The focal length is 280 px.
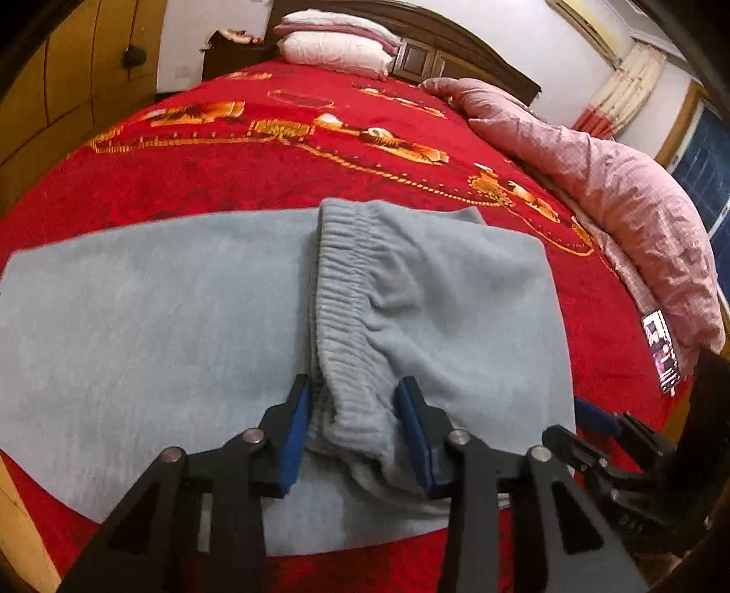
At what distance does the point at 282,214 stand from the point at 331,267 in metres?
0.06

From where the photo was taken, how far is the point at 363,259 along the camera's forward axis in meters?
0.13

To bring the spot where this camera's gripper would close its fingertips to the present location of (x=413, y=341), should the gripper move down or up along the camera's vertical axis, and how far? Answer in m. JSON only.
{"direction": "up", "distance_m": 0.021}

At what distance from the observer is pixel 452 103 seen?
102.7 centimetres

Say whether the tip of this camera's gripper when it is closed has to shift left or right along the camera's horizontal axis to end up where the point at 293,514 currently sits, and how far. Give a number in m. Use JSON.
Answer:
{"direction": "left", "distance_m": 0.024}

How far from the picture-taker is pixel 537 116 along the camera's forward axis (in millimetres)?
662

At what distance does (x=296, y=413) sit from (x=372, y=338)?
0.153 feet

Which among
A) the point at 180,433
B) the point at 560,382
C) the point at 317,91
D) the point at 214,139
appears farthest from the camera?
the point at 317,91

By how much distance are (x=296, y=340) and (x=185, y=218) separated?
0.344ft

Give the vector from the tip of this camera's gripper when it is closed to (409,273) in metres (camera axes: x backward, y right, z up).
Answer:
(-0.002, 0.027, 0.053)

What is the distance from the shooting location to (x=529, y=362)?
0.460 ft

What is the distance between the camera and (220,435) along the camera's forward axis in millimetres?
96

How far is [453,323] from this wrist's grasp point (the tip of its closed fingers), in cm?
5.9

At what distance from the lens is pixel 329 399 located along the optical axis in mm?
106

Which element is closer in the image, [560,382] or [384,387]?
[384,387]

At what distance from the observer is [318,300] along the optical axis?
0.12m

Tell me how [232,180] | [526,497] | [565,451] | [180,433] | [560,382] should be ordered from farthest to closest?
[232,180] → [560,382] → [565,451] → [180,433] → [526,497]

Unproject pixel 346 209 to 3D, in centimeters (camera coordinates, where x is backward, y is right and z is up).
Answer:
(-13.8, -0.4, 5.3)

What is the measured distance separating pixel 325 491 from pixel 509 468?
0.07 m

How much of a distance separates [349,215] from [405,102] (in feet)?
2.77

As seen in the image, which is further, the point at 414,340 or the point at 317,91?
the point at 317,91

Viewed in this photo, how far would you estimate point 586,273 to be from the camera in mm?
303

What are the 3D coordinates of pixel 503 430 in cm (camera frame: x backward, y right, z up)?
(-12.0, 7.8, -6.1)

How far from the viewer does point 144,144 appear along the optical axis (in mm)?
206

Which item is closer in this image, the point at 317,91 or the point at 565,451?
the point at 565,451

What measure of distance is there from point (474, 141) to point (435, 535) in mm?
785

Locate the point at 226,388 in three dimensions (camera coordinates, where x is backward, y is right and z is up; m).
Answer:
(-0.106, -0.053, -0.032)
